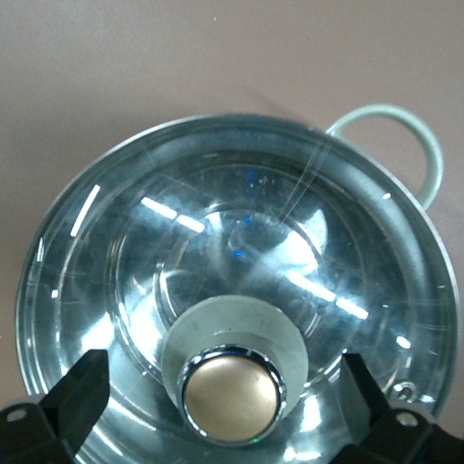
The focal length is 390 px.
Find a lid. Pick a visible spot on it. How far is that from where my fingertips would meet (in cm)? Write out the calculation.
Where the fingertips would meet: at (225, 373), depth: about 16.4 cm
Lid: at (252, 207), depth: about 28.9 cm
Ahead = object depth - fingertip depth = 28.9 - 16.4 = 12.5 cm
Right of the fingertips: about 1.2 cm
Down from the fingertips: about -7.5 cm
Straight-line distance = sqrt(ahead^2 + right^2 + down^2) = sqrt(12.5^2 + 1.2^2 + (-7.5)^2) = 14.6 cm
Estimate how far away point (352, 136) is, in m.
0.327
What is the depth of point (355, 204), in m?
0.220
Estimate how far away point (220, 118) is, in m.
0.195
